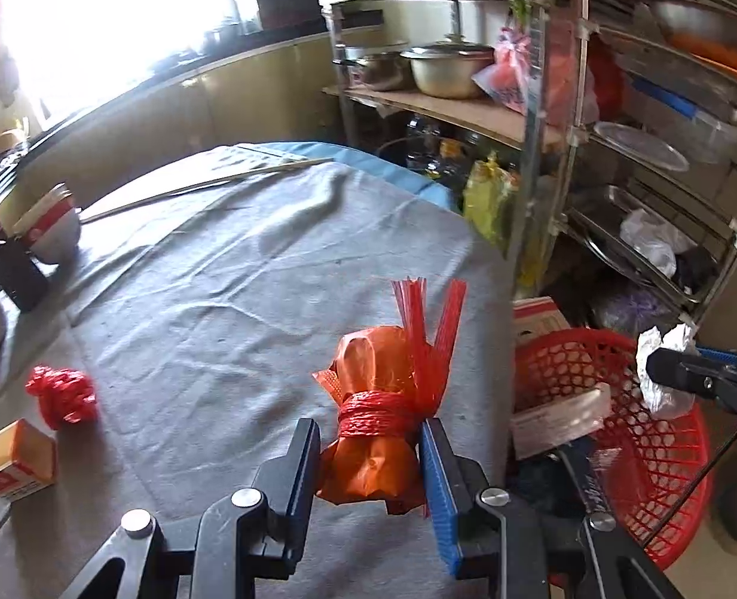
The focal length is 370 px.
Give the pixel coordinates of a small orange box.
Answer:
(17, 461)

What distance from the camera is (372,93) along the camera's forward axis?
871mm

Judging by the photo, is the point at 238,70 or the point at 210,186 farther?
the point at 238,70

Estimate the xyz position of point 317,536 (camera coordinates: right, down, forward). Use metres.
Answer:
(-0.029, 0.132, 0.174)

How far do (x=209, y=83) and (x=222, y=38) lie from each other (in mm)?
438

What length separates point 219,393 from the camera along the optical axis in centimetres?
25.0

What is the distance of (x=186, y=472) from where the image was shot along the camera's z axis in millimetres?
206

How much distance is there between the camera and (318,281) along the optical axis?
1.051 feet

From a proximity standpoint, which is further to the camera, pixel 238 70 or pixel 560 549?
pixel 238 70

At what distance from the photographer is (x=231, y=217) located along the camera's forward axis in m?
0.43

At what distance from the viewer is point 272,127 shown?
145.5 centimetres

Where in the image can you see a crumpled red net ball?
(63, 396)

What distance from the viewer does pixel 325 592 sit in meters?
0.15

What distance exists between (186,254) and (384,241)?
227 mm

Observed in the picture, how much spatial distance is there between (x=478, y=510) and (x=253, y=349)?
0.23 metres

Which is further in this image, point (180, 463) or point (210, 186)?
point (210, 186)

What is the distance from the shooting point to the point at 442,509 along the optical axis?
0.08 meters

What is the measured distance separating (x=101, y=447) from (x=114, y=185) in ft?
4.78

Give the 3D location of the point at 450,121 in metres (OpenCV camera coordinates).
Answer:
(0.164, -0.360, 0.663)
